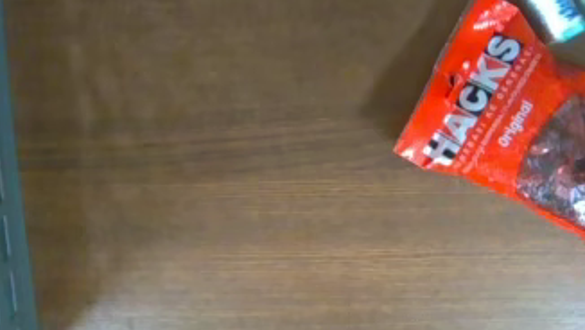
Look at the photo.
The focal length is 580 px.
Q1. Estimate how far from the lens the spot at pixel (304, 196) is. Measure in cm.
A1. 39.9

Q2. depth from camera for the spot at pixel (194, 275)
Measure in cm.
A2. 41.2

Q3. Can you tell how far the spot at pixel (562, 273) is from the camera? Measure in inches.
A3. 15.3

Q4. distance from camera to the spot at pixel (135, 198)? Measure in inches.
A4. 16.1

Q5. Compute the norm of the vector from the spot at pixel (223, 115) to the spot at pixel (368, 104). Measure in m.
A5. 0.098

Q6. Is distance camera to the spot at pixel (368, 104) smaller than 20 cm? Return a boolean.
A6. False

